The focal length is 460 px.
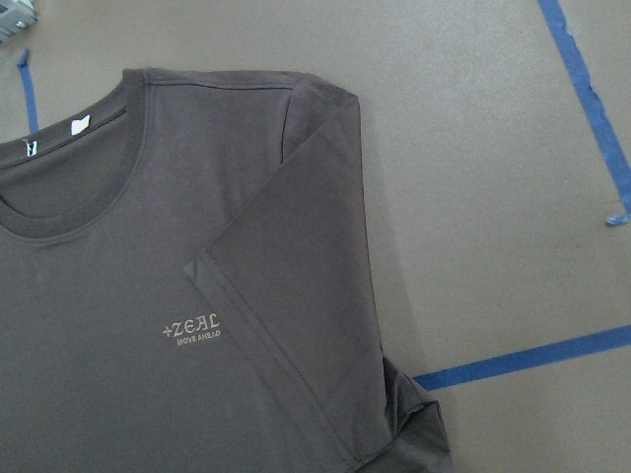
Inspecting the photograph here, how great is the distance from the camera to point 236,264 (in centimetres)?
31.6

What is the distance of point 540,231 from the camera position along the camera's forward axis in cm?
26.2

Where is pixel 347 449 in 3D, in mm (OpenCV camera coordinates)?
(19, 131, 277)

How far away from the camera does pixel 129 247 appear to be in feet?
1.14

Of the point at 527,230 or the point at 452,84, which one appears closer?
the point at 527,230

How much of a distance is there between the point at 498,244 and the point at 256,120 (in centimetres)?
18.3

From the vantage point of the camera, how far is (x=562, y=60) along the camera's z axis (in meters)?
0.27

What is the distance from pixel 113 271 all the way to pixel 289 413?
0.17 m

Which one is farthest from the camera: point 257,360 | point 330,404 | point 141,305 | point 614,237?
point 141,305

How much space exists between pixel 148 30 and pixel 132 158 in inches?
4.22

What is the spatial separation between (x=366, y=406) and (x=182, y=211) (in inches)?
7.40

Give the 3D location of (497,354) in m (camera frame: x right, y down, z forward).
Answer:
(0.103, 0.068, 0.261)

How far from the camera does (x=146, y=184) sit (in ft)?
1.15

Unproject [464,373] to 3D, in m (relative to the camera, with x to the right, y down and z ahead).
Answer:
(0.086, 0.081, 0.266)

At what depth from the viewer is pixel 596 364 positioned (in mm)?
245

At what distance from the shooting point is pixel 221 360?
12.35 inches

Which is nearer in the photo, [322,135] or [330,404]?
[330,404]

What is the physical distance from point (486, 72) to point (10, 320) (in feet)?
1.34

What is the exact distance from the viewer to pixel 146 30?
370mm

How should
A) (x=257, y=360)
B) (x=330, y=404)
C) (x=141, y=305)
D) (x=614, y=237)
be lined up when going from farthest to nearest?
1. (x=141, y=305)
2. (x=257, y=360)
3. (x=330, y=404)
4. (x=614, y=237)

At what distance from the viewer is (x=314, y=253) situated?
298 millimetres

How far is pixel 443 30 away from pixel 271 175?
147 millimetres

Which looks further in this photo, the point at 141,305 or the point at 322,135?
the point at 141,305
